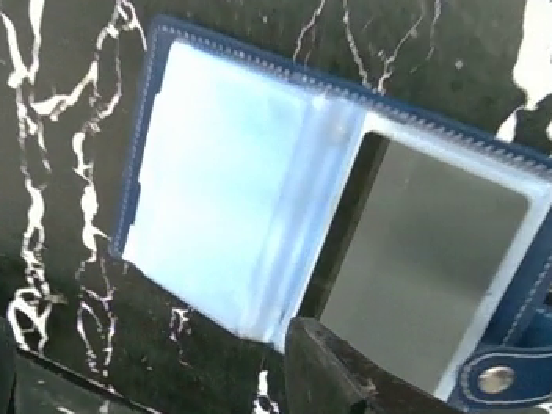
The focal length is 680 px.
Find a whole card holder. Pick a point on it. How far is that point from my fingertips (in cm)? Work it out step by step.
Where the fingertips would meet: pixel (143, 334), depth ≈ 14.9 cm
Whole card holder: pixel (328, 206), depth ≈ 22.9 cm
Forward = object depth − fingertip depth = 22.9 − 14.9 = 8.0 cm
Right of the fingertips ≈ 5.8 cm
Down from the fingertips ≈ -3.3 cm
Distance = √(forward² + right² + down²) = √(8.0² + 5.8² + (-3.3)²) = 10.4 cm
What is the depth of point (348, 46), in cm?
22.0
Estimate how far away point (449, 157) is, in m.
0.203
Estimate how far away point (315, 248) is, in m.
0.236
